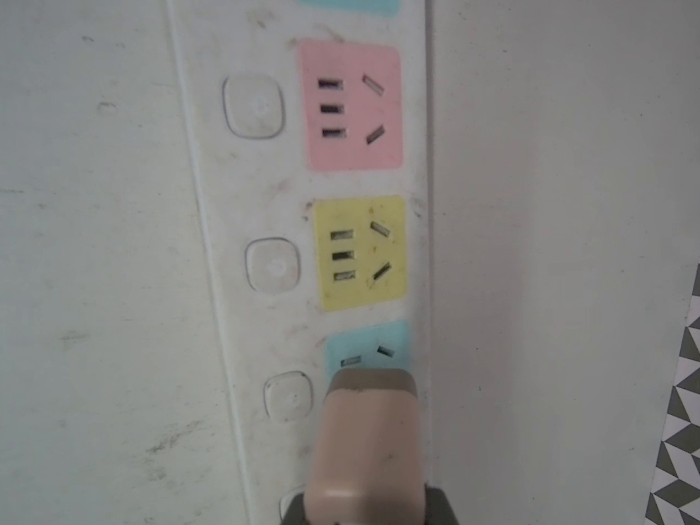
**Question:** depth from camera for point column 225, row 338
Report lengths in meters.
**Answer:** 0.105

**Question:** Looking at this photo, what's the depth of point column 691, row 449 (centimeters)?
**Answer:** 30.8

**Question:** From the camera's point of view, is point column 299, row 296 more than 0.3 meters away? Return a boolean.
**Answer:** False

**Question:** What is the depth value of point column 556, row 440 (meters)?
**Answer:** 0.255

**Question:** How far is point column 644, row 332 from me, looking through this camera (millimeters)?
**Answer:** 292

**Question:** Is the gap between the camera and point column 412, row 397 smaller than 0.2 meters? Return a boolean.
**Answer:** True

